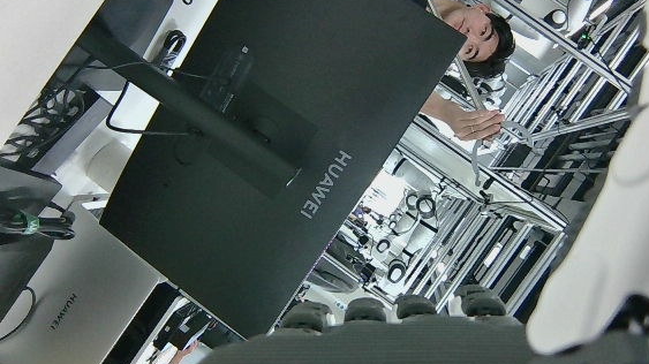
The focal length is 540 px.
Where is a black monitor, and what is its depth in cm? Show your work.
Pixel: (337, 60)
Edges: (190, 78), (362, 192)
Span in the image = sqrt((362 - 190)^2 + (192 - 78)^2) = 206 px
Real span ≈ 29.3 cm
Distance = focal length * real span / span in the image = 540 * 29.3 / 206 = 76.8 cm
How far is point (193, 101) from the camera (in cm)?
66.3
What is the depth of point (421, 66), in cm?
69.8
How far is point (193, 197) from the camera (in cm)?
77.2
